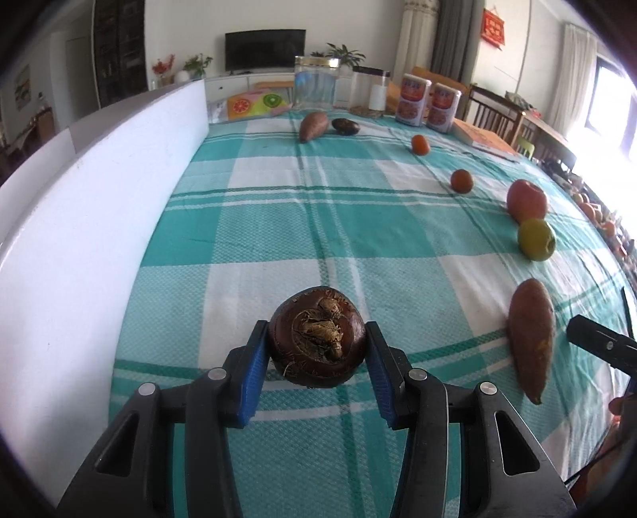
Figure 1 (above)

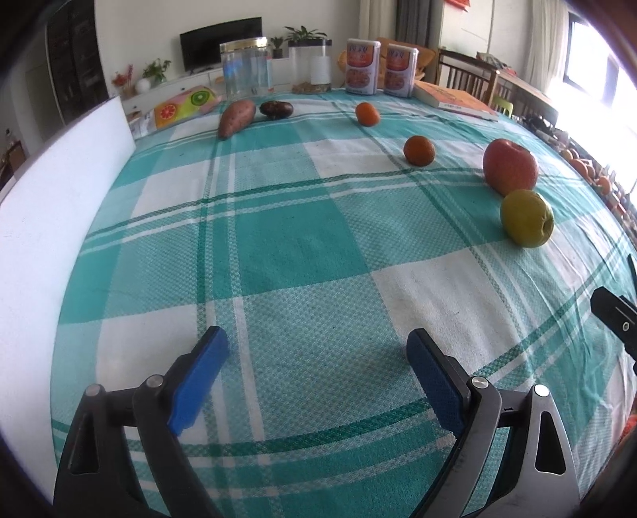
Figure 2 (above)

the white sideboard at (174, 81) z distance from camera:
168.6 centimetres
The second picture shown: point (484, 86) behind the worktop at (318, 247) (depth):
106.5 centimetres
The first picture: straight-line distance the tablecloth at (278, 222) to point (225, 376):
14.5 centimetres
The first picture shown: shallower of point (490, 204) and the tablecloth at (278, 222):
The tablecloth at (278, 222)
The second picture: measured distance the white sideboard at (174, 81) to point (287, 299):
282.8 centimetres
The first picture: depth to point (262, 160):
27.3 centimetres
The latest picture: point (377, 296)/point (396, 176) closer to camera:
Point (377, 296)
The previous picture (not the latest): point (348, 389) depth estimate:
11.8 centimetres
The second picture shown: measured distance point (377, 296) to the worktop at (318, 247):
4.7 centimetres
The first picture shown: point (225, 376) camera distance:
7.4 centimetres
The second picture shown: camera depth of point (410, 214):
17.1 centimetres
